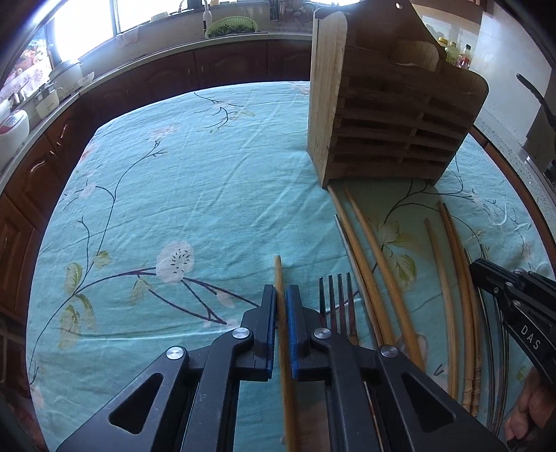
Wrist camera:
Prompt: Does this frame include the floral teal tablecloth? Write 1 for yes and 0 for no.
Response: 1

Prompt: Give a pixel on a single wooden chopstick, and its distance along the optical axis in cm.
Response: <278, 271>, 13.3 centimetres

